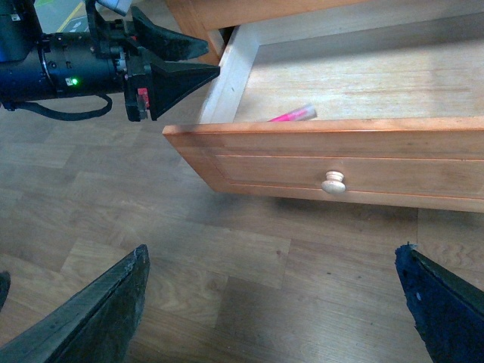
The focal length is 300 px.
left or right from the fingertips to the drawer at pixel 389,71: right
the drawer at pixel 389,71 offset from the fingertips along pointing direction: 35.9 centimetres
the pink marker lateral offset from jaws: 8.0 centimetres to the right
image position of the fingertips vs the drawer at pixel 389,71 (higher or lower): lower
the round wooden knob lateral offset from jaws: 8.6 centimetres to the right
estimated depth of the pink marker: 41.7 centimetres
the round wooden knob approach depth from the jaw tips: 19.3 centimetres
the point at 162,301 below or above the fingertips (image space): below
